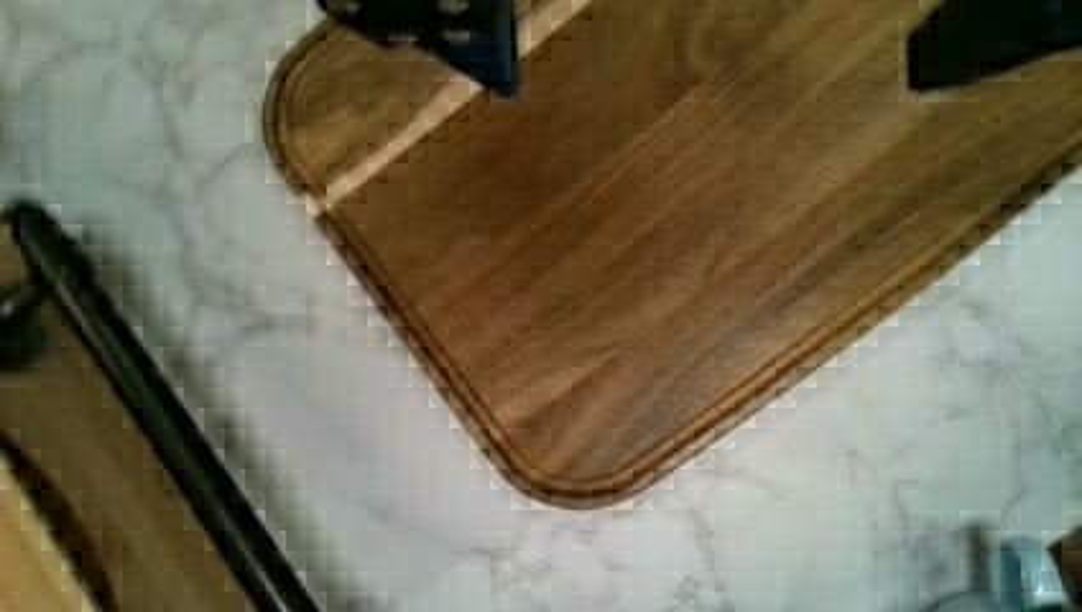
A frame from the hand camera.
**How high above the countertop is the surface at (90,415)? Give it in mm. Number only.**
50

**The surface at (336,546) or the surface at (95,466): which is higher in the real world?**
surface at (95,466)

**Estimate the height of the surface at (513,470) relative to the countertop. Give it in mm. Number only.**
18

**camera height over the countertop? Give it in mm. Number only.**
419

